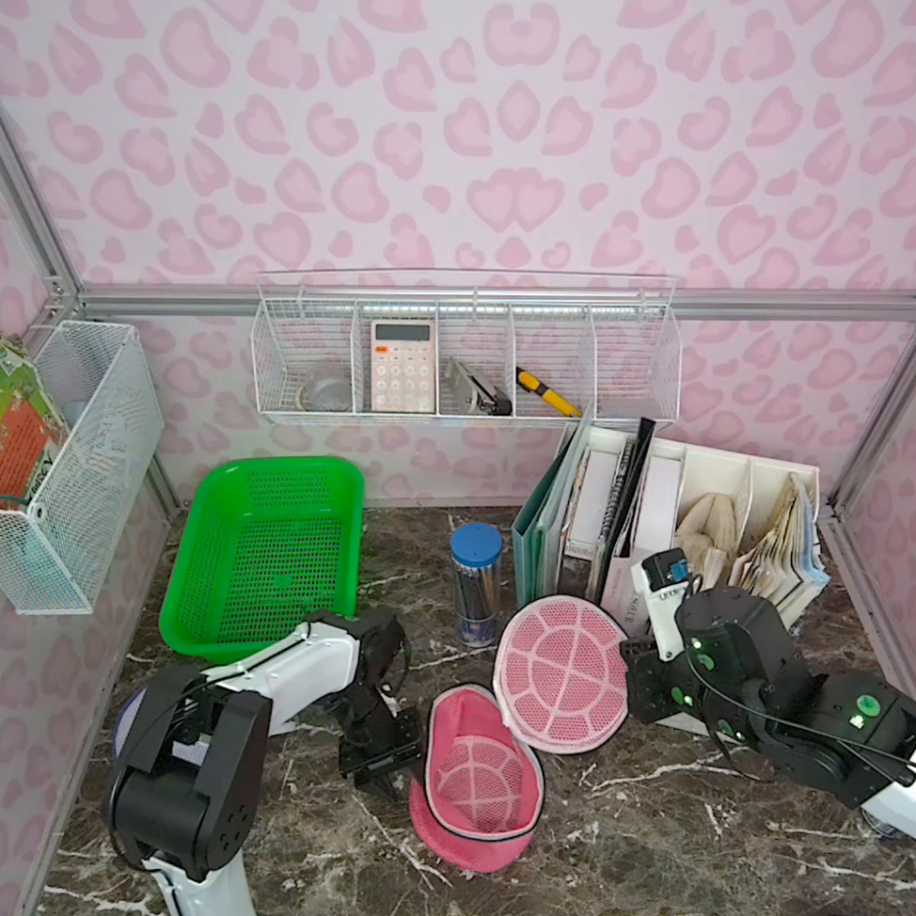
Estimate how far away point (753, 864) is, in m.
0.847
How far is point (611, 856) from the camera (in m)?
0.854
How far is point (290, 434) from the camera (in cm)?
116.5
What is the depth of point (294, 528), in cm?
120.2
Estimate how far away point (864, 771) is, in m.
0.452
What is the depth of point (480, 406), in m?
0.928
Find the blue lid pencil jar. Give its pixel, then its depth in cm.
(475, 547), 90.6 cm
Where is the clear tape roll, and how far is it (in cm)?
(323, 393), 94.5 cm
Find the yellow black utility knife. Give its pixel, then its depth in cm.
(525, 379), 100.6 cm
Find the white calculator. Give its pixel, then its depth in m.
(402, 355), 0.961 m
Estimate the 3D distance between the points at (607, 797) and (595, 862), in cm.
8.3
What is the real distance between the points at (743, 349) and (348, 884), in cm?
92.1
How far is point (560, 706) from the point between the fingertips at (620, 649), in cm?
9.8
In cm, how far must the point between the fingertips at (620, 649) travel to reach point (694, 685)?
14.6
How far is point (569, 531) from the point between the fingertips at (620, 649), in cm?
18.3
